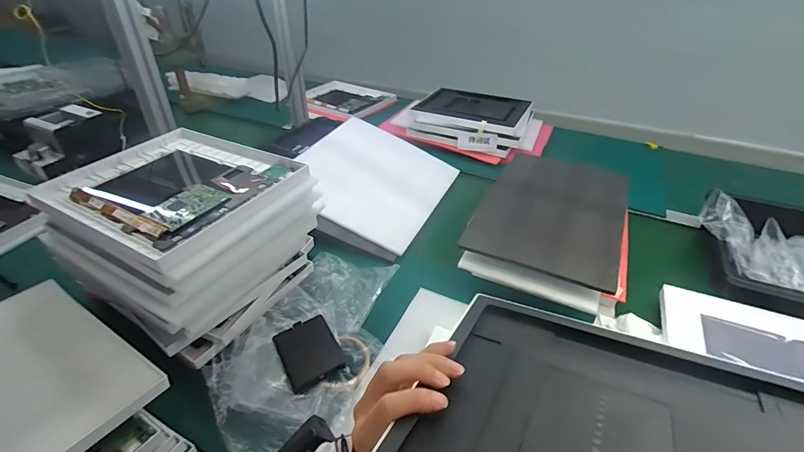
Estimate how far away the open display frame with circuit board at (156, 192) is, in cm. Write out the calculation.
Endpoints: (28, 196), (307, 168)
Real span: about 43.1 cm
Apparent span = sqrt((307 - 28)^2 + (196 - 168)^2) = 280 px
Focal length: about 410 px
Distance = focal length * real span / apparent span = 410 * 43.1 / 280 = 63.1 cm
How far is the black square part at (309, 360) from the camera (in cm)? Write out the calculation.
Endpoints: (293, 324), (325, 378)
Real span: about 9.4 cm
Apparent span = sqrt((325 - 293)^2 + (378 - 324)^2) = 63 px
Distance = focal length * real span / apparent span = 410 * 9.4 / 63 = 61.2 cm
